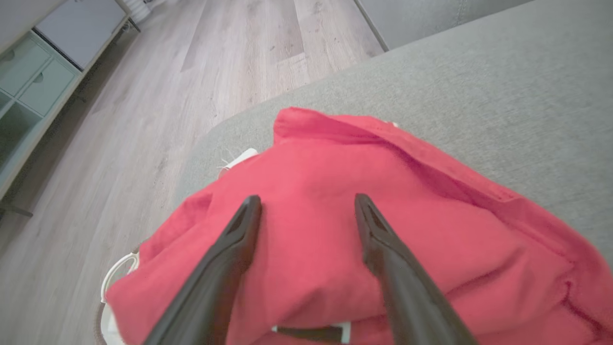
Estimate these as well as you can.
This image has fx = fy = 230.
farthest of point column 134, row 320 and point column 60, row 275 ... point column 60, row 275
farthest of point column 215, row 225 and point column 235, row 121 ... point column 235, row 121
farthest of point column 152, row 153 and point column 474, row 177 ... point column 152, row 153
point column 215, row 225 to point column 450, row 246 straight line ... 0.10 metres
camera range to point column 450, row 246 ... 0.10 metres
